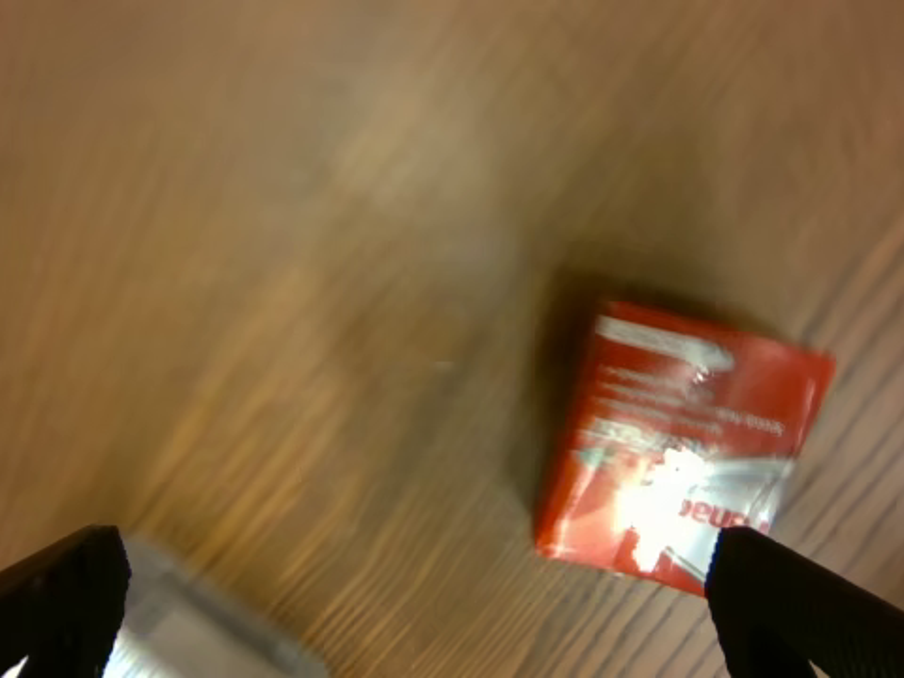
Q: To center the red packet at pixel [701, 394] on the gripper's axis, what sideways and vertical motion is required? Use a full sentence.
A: Move the gripper 3.5 inches right and 0.9 inches down.
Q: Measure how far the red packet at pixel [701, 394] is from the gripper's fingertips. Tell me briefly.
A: Distance from the fingertips to the red packet: 5.1 inches.
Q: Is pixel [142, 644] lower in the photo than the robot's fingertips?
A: Yes.
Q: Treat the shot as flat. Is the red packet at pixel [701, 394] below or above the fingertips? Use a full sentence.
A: In the shot, the red packet at pixel [701, 394] is above the fingertips.
